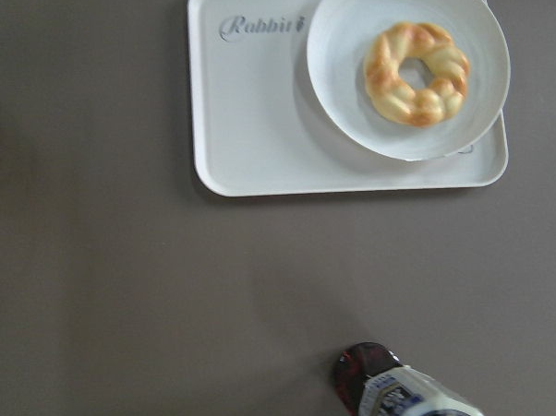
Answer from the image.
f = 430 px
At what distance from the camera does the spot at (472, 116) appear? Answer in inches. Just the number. 17.0
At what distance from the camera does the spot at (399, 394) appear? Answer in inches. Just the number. 10.7
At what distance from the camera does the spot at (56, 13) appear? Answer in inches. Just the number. 17.1
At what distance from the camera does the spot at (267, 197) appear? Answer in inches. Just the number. 16.6
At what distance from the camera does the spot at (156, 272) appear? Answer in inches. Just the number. 16.0
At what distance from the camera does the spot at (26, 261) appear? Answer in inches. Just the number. 15.8
